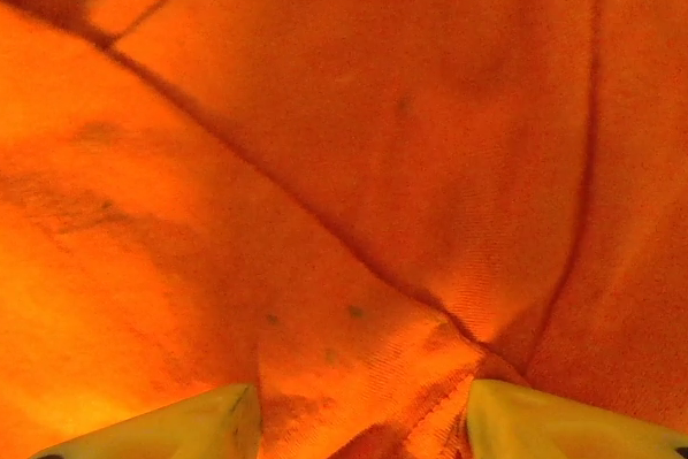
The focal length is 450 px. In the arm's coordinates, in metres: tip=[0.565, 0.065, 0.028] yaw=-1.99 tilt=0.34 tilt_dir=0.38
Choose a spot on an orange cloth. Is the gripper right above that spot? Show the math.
Orange cloth: at (379, 346)
Where the gripper would land: (364, 401)
Gap right in the picture ≈ 0.003 m
Gap up in the picture ≈ 0.011 m
Picture right, in the arm's axes = (cos(yaw), sin(yaw)) = (cos(-1.99), sin(-1.99)) = (-0.407, -0.913)
Picture up, in the arm's axes = (-sin(yaw), cos(yaw)) = (0.913, -0.407)
Move = gap right × picture right + gap up × picture up = 0.003 × (-0.407, -0.913) + 0.011 × (0.913, -0.407) = (0.009, -0.007) m
Target = tip + move = (0.565, 0.065) + (0.009, -0.007) = (0.574, 0.058) m
Length of the move = √(0.009² + (-0.007)²) = 0.011 m
Lined up (within 0.02 m)? 0.011 < 0.02, so yes
